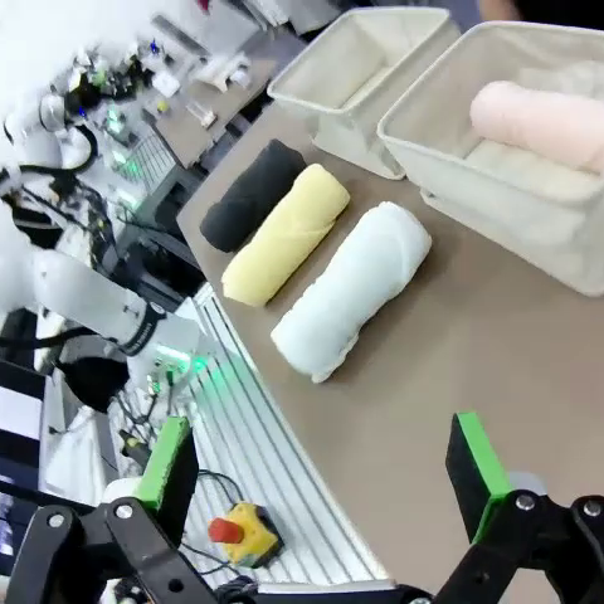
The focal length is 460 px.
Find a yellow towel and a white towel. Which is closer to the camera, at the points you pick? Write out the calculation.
Yellow towel: at (301, 219), depth: about 61.3 cm
White towel: at (388, 244), depth: about 47.4 cm
Comparison: 47.4 < 61.3
Closer: white towel
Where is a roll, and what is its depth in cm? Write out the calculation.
Pixel: (259, 188)
Edge pixels: (211, 243), (293, 150)
Span in pixels = sqrt((293 - 211)^2 + (243 - 150)^2) = 124 px
Actual span: about 20.7 cm
Distance from the camera = focal length * actual span / span in pixels = 460 * 20.7 / 124 = 76.8 cm
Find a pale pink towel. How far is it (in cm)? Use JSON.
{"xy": [584, 132], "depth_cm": 37.3}
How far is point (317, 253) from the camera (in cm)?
64.0
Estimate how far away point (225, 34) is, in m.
3.81
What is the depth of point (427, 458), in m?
0.41
